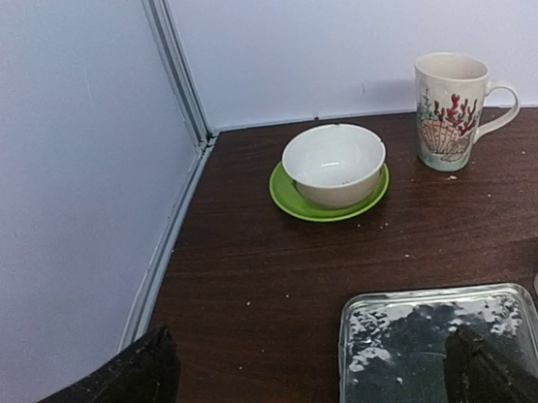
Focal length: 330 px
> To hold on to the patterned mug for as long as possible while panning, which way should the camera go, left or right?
right
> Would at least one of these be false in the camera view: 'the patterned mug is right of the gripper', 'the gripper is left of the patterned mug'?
no
